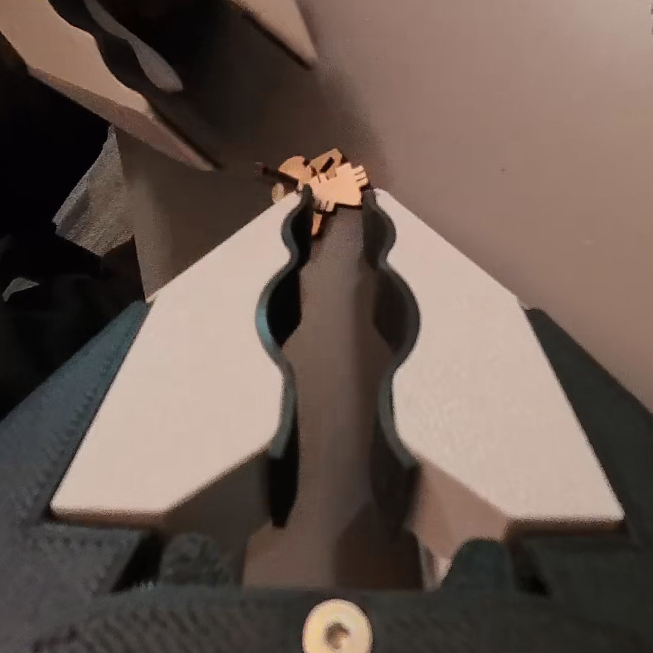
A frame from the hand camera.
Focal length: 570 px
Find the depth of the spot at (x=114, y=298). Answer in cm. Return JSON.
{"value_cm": 37.4}
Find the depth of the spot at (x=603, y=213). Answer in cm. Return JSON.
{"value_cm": 12.0}
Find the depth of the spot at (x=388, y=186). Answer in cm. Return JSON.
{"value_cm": 16.3}
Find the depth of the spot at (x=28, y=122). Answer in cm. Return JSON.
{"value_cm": 36.6}
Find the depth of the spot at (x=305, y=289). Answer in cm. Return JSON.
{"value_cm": 17.9}
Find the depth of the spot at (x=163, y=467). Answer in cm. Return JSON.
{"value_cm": 7.2}
